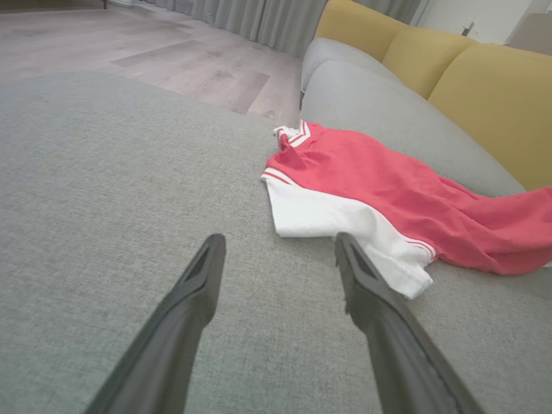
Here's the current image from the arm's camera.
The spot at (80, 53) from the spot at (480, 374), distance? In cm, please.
The direct distance between the spot at (80, 53) and the spot at (480, 374) works out to 186.5 cm.

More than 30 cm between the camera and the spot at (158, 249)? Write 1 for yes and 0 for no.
0

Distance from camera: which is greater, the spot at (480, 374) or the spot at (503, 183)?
Between the spot at (480, 374) and the spot at (503, 183), the one lying at greater depth is the spot at (503, 183).

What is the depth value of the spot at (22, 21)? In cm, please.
The range from the camera to the spot at (22, 21) is 152.1 cm.

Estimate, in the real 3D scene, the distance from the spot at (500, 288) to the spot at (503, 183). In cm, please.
The spot at (500, 288) and the spot at (503, 183) are 54.9 cm apart.

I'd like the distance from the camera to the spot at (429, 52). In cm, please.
The spot at (429, 52) sits 160.4 cm from the camera.

